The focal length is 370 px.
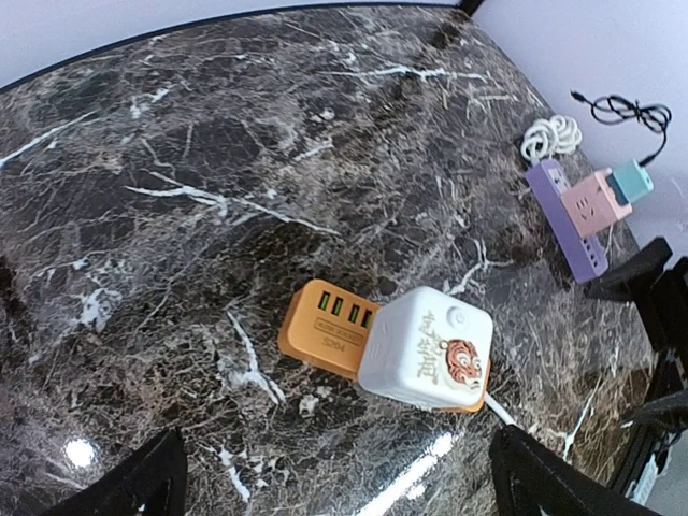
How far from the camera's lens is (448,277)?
0.316m

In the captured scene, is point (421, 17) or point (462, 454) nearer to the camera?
point (462, 454)

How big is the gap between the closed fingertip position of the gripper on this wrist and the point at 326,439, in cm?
15.7

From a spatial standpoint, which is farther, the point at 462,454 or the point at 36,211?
the point at 462,454

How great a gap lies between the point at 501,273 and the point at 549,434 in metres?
0.175

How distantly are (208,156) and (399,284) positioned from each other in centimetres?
18.6

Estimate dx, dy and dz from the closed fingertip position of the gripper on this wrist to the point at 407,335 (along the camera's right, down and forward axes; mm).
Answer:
(34, -16, 88)

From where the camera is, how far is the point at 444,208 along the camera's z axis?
34.4 cm

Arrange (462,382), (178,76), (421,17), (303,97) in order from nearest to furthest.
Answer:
(462,382), (178,76), (303,97), (421,17)

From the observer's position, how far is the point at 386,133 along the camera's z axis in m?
0.352

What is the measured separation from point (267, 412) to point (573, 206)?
0.389 m

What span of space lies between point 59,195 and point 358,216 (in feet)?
0.795

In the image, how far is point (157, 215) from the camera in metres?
0.246

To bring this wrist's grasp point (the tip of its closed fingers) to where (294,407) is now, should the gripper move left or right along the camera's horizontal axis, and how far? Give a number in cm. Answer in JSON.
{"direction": "left", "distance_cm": 3.0}

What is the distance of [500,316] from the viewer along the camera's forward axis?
12.74 inches

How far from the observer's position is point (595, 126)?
0.547 m

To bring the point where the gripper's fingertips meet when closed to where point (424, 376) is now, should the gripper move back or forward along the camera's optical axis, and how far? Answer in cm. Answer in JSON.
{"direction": "forward", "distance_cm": 8.1}

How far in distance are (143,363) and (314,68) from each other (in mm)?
321

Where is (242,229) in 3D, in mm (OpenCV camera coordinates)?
(-68, -22, 266)

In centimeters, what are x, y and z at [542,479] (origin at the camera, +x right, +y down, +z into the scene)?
(4.8, 5.1, 6.5)

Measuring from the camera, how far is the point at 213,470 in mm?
201

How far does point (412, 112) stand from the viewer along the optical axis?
0.380 m

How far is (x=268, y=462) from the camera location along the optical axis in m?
0.215

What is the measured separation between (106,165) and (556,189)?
18.42 inches

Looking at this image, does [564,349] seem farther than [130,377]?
Yes

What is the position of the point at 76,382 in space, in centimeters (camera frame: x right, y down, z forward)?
(-16.6, 7.9, 18.8)

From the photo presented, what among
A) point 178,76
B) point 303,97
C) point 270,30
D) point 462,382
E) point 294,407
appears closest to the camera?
point 462,382
